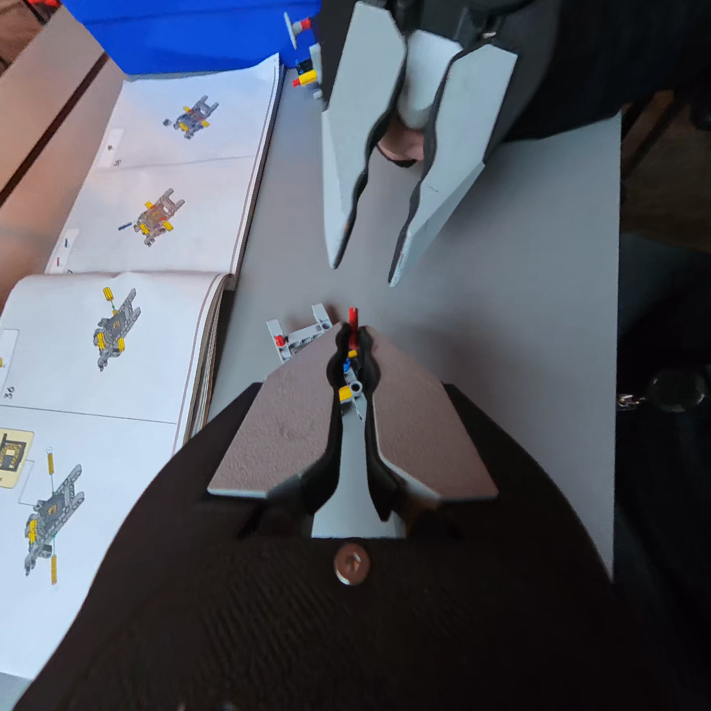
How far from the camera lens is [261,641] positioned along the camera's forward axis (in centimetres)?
4.2

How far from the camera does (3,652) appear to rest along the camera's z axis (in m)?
0.177

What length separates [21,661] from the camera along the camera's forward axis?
175mm

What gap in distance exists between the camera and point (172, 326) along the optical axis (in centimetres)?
22.0

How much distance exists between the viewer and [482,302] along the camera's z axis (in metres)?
0.204

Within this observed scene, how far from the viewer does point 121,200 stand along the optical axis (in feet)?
0.945

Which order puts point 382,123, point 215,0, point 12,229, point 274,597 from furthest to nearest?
point 12,229, point 215,0, point 382,123, point 274,597

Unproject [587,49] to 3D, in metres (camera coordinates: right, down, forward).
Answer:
(0.148, -0.195, 0.191)

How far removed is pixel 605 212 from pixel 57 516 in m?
0.429

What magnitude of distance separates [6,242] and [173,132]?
0.201 meters

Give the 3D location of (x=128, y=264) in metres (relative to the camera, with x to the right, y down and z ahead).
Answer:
(-0.198, -0.079, 0.260)

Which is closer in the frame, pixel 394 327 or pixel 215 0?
pixel 394 327

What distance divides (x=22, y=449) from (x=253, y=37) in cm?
41.9

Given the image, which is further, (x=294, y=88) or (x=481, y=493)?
(x=294, y=88)

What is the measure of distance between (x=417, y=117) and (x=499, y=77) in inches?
1.80

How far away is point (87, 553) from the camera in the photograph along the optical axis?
0.187m

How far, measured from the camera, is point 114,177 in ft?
0.986
